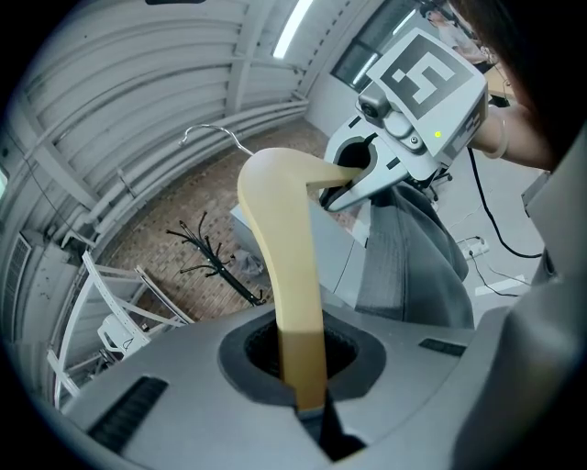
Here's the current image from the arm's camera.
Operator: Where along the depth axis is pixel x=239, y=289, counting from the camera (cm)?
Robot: Around 77.8 centimeters.
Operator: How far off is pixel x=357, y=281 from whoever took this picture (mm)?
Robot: Looks like 984 millimeters.
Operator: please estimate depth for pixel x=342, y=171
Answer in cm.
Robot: 12.9 centimeters, roughly.
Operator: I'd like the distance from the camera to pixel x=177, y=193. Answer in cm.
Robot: Roughly 120.3 centimeters.
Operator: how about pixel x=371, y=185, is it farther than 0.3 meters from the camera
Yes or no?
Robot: no
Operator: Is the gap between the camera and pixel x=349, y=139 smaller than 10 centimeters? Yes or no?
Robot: no
